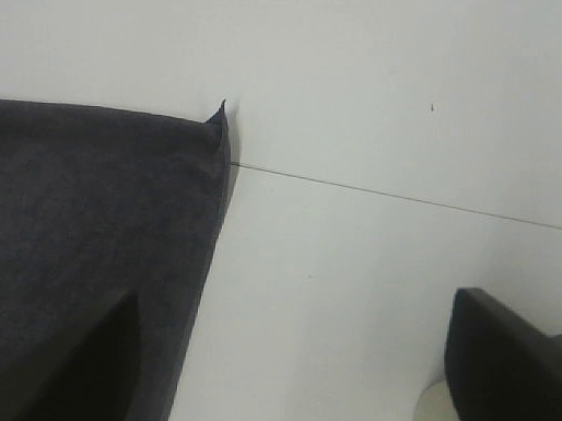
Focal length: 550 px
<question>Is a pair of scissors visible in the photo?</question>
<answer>No, no pair of scissors is visible.</answer>
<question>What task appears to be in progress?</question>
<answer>The gripper appears to be positioned to handle or fold a cloth.</answer>
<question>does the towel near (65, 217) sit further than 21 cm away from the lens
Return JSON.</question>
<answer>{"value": true}</answer>
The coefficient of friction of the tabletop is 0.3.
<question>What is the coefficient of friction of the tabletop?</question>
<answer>The coefficient of friction of the tabletop is 0.3.</answer>
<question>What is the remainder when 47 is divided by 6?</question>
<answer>The remainder is 5.</answer>
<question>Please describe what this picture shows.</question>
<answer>A dark grey cloth lies at the left on a white surface crossed by a thin seam, with blurred black gripper fingers at the lower edges and part of a pale beige object at the lower right.</answer>
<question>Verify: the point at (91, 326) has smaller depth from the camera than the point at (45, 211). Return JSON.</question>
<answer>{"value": true}</answer>
